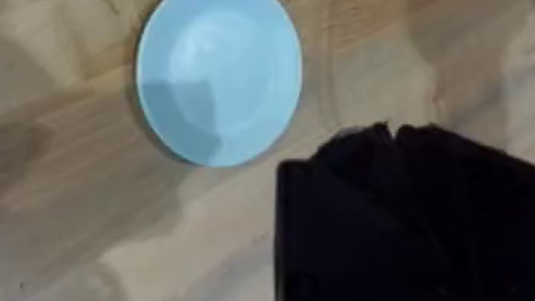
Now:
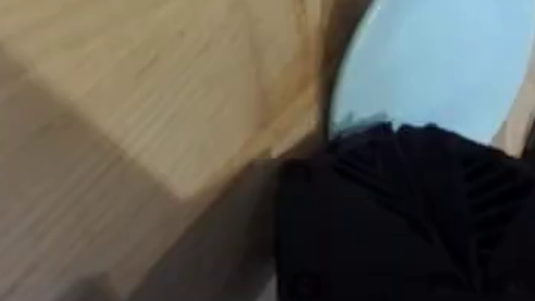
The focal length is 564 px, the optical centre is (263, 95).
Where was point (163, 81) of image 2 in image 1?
[3, 46]
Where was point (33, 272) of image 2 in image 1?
out of view
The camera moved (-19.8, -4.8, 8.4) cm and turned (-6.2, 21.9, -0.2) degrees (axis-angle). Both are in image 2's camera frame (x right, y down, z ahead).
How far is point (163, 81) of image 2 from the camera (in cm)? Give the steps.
Same point in image 1: (3, 46)
Lens distortion: small
Without the rotation = (3, 46) rotated by (6.2, -21.9, 0.2) degrees = (-344, -45)
Disparity in x = -344 - 163 = -507 px
Pixels from centre = -344 - 263 = -607 px
Depth = (focal length * move right - pixels from centre * move ahead) / disparity = (564 * (-19.8) - (-607) * 8.4) / (-507) = (-11167.2 - (-5098.8)) / (-507) = -6068.4 / (-507) = 12.0 cm
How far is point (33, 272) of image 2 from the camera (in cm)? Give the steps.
Same point in image 1: out of view, so can't triangulate
Estimated depth ≈ 9.8 cm
